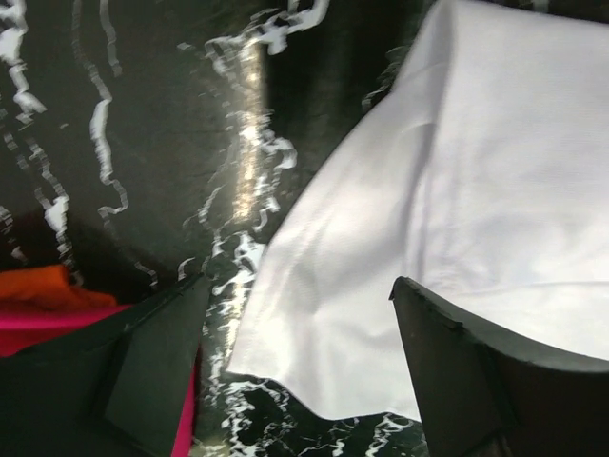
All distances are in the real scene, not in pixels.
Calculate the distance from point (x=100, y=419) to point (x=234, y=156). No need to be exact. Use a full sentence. The real-world distance between point (x=100, y=419) and point (x=234, y=156) is approximately 148 mm.
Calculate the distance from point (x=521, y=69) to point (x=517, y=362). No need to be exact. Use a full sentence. The real-world distance between point (x=521, y=69) and point (x=517, y=362) is approximately 130 mm.
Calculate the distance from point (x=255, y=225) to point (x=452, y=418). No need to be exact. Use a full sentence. The real-world distance between point (x=255, y=225) and point (x=452, y=418) is approximately 156 mm.
